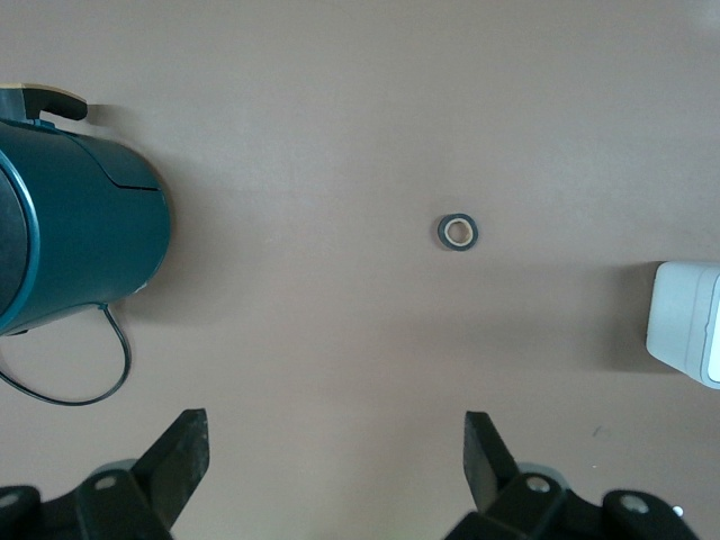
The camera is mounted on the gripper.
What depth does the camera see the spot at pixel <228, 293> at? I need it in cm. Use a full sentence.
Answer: From where the picture was taken, the spot at pixel <228, 293> is about 63.5 centimetres away.
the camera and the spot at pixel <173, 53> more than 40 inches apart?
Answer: nope
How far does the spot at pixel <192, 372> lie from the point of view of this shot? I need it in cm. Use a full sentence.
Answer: In camera coordinates, the spot at pixel <192, 372> has a depth of 65.3 centimetres.
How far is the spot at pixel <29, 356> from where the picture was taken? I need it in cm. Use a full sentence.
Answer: The depth of the spot at pixel <29, 356> is 65.0 centimetres.
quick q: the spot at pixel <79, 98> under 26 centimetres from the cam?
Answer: nope
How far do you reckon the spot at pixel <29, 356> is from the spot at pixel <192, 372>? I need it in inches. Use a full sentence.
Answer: The segment joining the spot at pixel <29, 356> and the spot at pixel <192, 372> has a length of 9.7 inches.
